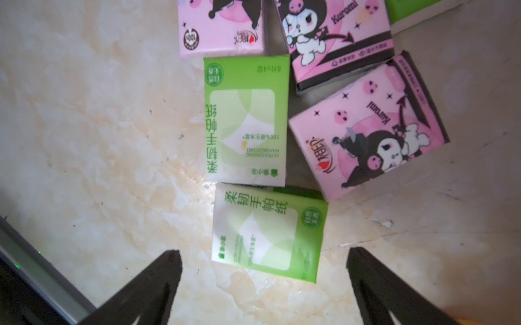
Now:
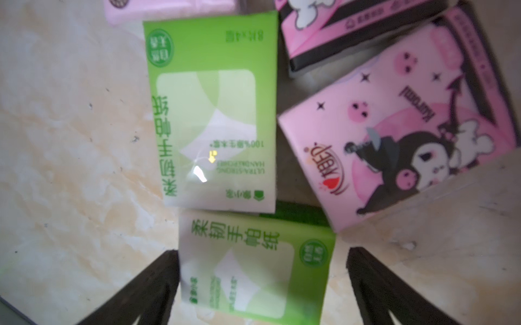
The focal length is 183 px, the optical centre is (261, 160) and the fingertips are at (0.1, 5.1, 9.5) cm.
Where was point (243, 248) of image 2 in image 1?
[261, 213]
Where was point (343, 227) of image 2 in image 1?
[333, 197]
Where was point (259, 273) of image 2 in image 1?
[272, 232]
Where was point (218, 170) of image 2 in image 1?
[247, 155]
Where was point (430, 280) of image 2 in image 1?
[406, 253]
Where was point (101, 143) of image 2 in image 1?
[155, 139]
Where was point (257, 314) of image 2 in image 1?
[270, 266]
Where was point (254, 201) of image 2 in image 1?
[270, 177]
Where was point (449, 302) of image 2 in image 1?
[422, 273]
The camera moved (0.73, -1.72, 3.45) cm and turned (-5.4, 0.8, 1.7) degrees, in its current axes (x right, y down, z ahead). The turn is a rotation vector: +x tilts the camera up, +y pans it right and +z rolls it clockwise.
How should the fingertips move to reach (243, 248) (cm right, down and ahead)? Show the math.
In image 1: (261, 213)
Lens distortion: small
Without the rotation = (261, 213) rotated by (5.4, -0.8, -1.7) degrees = (260, 195)
Disparity in y = 195 - 248 = -53 px
Pixels from centre = 195 - 160 = 35 px
Depth = (focal length * move down - pixels from centre * move ahead) / disparity = (183 * (-1.72) - 35 * 3.45) / (-53) = (-314.76 - 120.75) / (-53) = -435.51 / (-53) = 8.2 cm
Right of the camera ~ -0.8 cm
Down from the camera ~ 3.7 cm
From the fingertips = (right, down, depth) - fingertips = (-0.8, 3.7, 8.2) - (0.1, 5.1, 9.5) = (-0.9, -1.4, -1.3) cm
If I closed now, would that point be between the fingertips? maybe
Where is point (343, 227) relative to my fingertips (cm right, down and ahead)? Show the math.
In image 1: (333, 197)
Lens distortion: small
Without the rotation = (333, 197) rotated by (5.4, -0.8, -1.7) degrees = (330, 177)
Disparity in y = 177 - 227 = -50 px
Pixels from centre = 177 - 160 = 17 px
Depth = (focal length * move down - pixels from centre * move ahead) / disparity = (183 * (-1.72) - 17 * 3.45) / (-50) = (-314.76 - 58.65) / (-50) = -373.41 / (-50) = 7.5 cm
Right of the camera ~ 3.4 cm
Down from the camera ~ 2.5 cm
From the fingertips = (right, down, depth) - fingertips = (3.4, 2.5, 7.5) - (0.1, 5.1, 9.5) = (3.3, -2.6, -2.0) cm
If I closed now, would that point be between the fingertips? no
